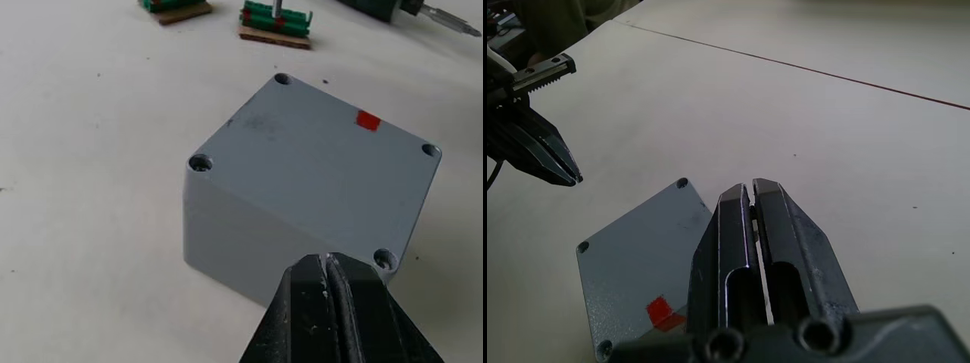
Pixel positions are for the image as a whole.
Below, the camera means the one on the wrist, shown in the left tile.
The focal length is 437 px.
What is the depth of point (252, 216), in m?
0.14
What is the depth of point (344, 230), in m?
0.14
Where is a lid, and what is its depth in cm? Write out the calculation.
Location: (316, 168)
Edges: (227, 122), (418, 215)
Span in pixels = √((418 - 227)² + (215 - 122)²) = 212 px
True span ≈ 7.5 cm
Distance from the camera = focal length · true span / span in pixels = 437 · 7.5 / 212 = 15.5 cm
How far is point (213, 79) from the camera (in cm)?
25.9
